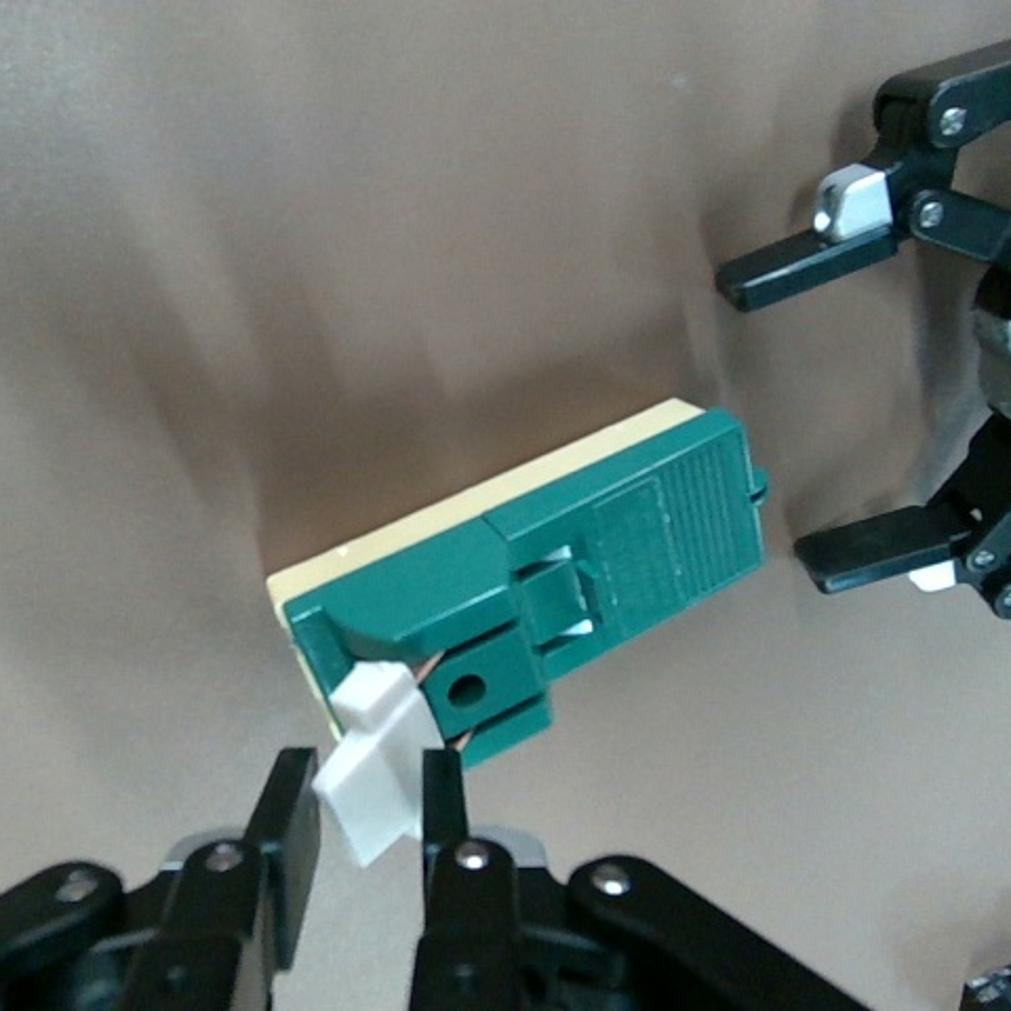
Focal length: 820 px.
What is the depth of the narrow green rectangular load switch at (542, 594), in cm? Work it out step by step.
Actual size ≈ 12.0 cm
Edge pixels: (318, 694), (763, 496)
Apparent size = √((763 − 318)² + (694 − 496)²) = 487 px
Depth = focal length × actual size / apparent size = 820 × 12.0 / 487 = 20.2 cm
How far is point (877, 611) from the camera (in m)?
0.270
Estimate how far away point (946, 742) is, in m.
0.306
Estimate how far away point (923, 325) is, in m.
0.236
